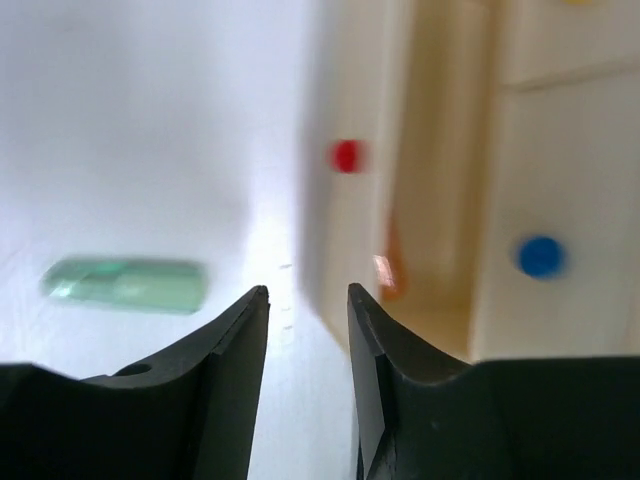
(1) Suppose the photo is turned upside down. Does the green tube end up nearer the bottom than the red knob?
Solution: No
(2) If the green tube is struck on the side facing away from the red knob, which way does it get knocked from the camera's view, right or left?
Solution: Right
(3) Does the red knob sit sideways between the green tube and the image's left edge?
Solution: No
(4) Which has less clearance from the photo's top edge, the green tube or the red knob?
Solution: The red knob
